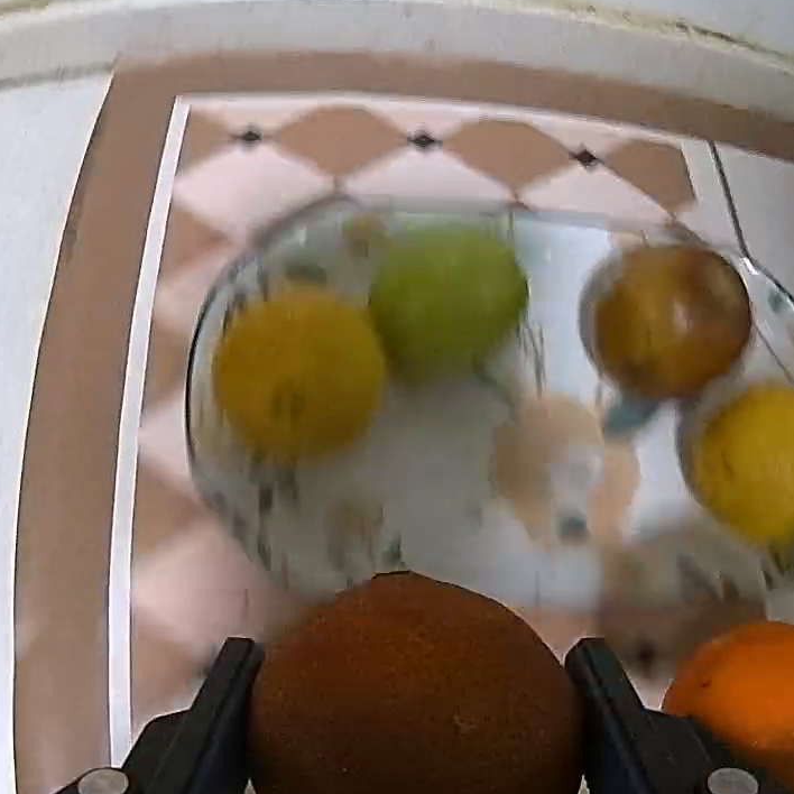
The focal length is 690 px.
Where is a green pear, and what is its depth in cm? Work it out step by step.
Location: (448, 296)
Edges: (430, 219), (467, 371)
Span in pixels = sqrt((467 - 430)^2 + (371 - 219)^2) = 156 px
Real span: about 5.5 cm
Depth = focal length * real span / span in pixels = 690 * 5.5 / 156 = 24.3 cm
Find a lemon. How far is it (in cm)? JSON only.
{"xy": [775, 459], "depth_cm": 21.6}
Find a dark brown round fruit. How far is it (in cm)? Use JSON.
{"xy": [414, 742], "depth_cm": 8.3}
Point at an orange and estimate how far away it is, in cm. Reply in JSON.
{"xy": [767, 709], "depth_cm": 14.4}
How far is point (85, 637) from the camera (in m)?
0.232
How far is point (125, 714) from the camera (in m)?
0.227
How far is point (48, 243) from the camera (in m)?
0.268
